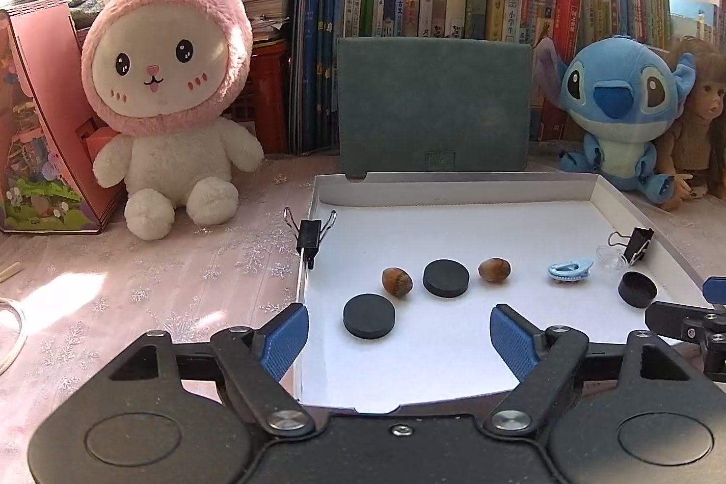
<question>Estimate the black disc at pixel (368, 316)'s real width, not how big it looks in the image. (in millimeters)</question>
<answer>I'd say 33mm.</answer>
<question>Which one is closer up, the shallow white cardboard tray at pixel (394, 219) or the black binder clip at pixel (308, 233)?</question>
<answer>That would be the black binder clip.</answer>
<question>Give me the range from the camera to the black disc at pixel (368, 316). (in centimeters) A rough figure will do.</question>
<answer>Looks like 24cm.</answer>
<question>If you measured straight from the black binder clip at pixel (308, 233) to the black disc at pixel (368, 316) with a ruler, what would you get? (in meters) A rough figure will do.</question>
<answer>Approximately 0.07m.</answer>
